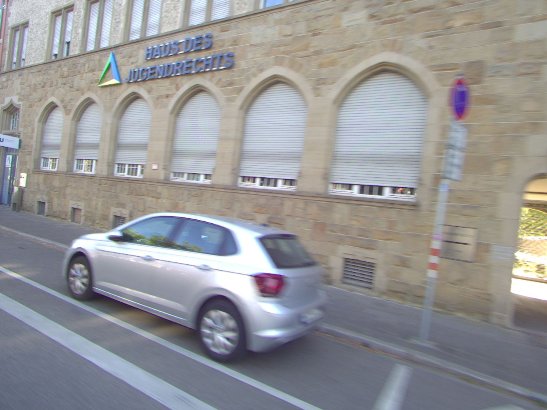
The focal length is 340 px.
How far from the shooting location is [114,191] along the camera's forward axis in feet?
37.7

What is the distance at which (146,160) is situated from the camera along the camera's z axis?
11142mm

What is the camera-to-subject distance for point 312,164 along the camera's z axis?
26.3ft

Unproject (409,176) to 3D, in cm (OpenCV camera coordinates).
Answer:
(284, -57, 728)

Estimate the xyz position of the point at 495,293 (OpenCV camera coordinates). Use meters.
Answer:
(3.94, 1.52, 6.18)

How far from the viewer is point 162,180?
34.3 ft

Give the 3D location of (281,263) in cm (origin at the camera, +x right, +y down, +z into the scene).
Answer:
(8, 60, 356)

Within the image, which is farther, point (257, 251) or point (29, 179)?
point (29, 179)

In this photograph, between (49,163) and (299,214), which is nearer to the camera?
(299,214)

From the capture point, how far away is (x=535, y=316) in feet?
23.8

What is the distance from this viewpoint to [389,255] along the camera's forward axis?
7084 mm

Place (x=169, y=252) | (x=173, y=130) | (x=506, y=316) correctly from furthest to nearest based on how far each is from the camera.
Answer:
(x=173, y=130) > (x=506, y=316) > (x=169, y=252)

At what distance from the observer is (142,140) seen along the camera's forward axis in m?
11.4

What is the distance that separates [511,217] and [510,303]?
1454 mm

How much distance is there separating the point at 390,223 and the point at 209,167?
17.4ft

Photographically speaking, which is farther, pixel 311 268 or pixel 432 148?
pixel 432 148

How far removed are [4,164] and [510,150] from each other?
68.1ft

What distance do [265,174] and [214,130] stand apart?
2.27 m

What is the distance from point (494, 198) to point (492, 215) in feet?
0.98

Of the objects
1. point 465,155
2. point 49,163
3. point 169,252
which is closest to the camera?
point 169,252

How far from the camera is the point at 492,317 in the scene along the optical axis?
6.19m

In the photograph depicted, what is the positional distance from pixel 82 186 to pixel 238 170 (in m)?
7.09

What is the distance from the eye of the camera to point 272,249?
372 cm
